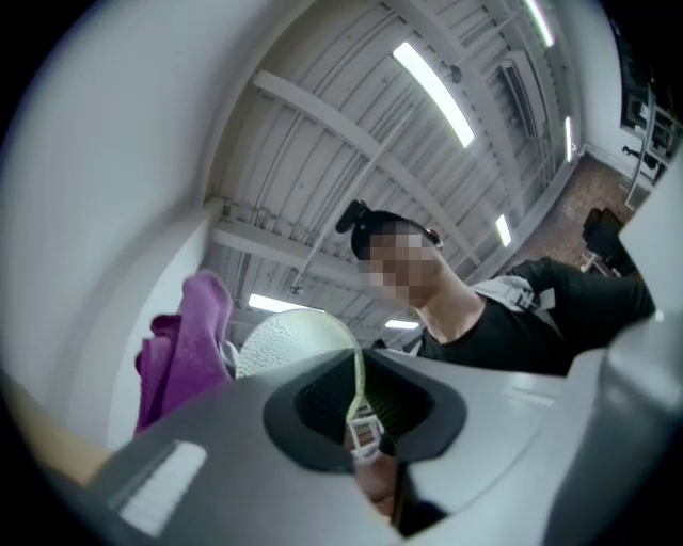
The depth of point (477,166) is 1.82 m.
Seen from the camera, point (488,206) lies at a depth of 2.39 m.
Relative to the camera, point (437,174) sits at a depth of 1.84 m.
Point (413,162) appears at a camera distance of 1.68 m.
